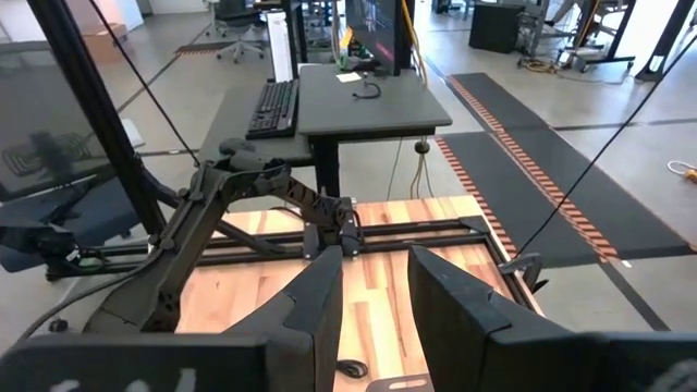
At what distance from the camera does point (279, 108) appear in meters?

1.28 m

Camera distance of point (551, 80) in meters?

4.16 m

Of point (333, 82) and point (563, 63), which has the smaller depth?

point (333, 82)

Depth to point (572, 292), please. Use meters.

1.78 m

